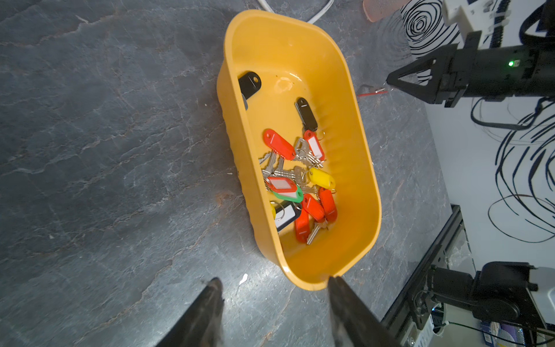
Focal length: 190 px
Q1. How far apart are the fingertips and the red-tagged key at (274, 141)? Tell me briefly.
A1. The red-tagged key at (274, 141) is located 169 millimeters from the end effector's fingertips.

